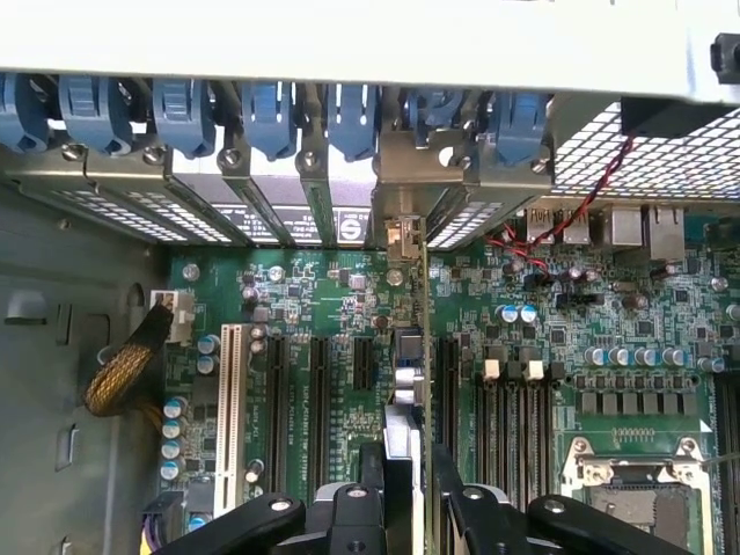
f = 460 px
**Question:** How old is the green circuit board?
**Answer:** I can't tell its age from the photo.

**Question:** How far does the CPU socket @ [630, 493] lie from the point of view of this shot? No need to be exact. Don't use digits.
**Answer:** twenty-two centimetres

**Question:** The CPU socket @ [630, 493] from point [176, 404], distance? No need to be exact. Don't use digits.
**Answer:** twenty-two centimetres

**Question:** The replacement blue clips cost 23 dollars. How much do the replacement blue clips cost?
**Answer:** 23 dollars

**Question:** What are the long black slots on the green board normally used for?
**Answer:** They are used for plugging in expansion cards or memory modules.

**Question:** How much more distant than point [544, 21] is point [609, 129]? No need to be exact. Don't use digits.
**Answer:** five centimetres

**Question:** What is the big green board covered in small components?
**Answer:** It is a computer motherboard.

